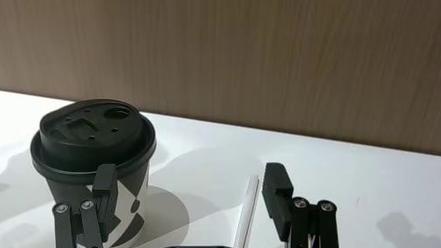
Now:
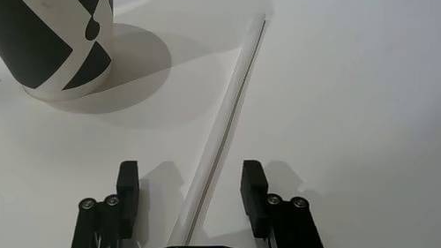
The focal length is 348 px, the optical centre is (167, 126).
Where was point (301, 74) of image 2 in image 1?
hidden
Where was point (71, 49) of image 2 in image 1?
[119, 221]
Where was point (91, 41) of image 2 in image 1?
[133, 213]
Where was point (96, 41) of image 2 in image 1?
[137, 213]
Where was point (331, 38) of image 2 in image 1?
[311, 194]
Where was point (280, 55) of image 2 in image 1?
hidden
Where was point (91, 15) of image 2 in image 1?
[135, 197]
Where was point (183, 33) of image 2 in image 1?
[196, 193]
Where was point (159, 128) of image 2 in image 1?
out of view
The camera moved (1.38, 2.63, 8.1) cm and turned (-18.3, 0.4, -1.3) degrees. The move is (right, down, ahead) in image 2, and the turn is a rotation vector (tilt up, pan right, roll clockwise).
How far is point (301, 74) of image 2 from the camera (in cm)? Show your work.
Same point in image 1: hidden, so can't triangulate
Depth ≈ 23.2 cm
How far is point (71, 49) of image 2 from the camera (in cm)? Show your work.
Same point in image 1: (119, 221)
Lens distortion: small
Without the rotation = (119, 221) rotated by (18.3, -0.4, 1.3) degrees = (117, 107)
Parallax in y = 107 − 49 = 58 px
Pixels from centre = 107 − 126 = -19 px
Depth = (focal length × move down − pixels from centre × move ahead) / parallax = (348 × 2.63 − (-19) × 8.1) / 58 = (915.24 − (-153.9)) / 58 = 1069.14 / 58 = 18.4 cm
